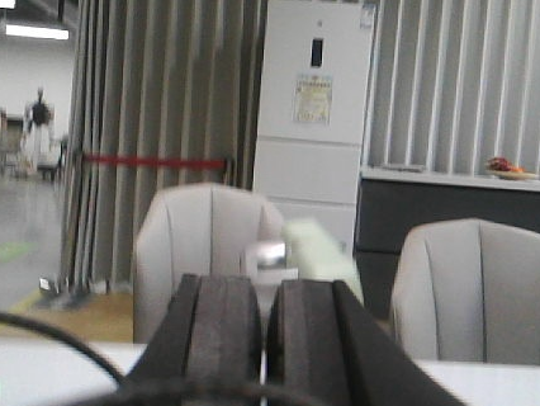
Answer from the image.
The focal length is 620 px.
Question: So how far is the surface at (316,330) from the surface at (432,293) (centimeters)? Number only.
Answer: 135.1

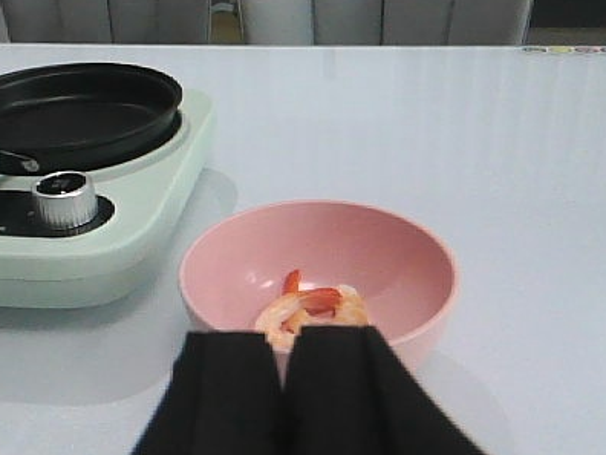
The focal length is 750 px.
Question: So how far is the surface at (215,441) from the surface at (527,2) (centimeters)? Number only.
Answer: 116.3

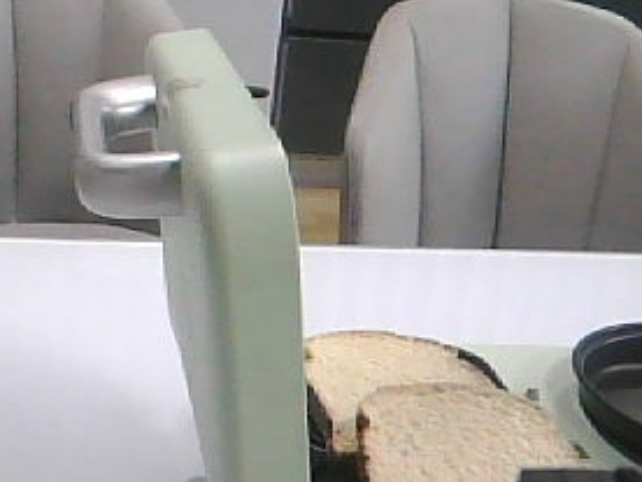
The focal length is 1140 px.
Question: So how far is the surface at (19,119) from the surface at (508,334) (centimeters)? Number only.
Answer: 109.1

